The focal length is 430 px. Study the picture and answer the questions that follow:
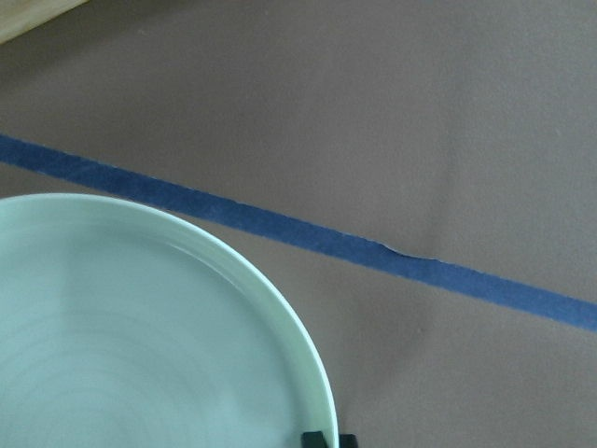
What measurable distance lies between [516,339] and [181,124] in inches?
6.10

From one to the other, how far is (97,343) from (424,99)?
0.515 ft

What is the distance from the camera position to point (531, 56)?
170mm

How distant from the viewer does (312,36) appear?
6.69 inches

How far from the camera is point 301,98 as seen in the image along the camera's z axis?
17.0cm

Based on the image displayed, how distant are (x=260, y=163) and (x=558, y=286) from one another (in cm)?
12.5

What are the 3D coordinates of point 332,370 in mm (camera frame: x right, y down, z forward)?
(13, 57, 171)

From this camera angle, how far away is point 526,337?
16.7cm

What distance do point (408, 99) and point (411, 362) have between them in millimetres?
103

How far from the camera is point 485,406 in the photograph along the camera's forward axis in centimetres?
16.7

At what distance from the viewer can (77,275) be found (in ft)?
0.533

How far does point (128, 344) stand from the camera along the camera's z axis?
0.538 ft

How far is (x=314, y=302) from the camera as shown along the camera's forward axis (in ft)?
0.558

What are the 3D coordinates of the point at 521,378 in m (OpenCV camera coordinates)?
(0.086, 0.059, 0.167)

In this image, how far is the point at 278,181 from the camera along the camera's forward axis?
0.559 ft

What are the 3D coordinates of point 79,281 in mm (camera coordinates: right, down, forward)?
(-82, 21, 163)

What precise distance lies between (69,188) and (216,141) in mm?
63
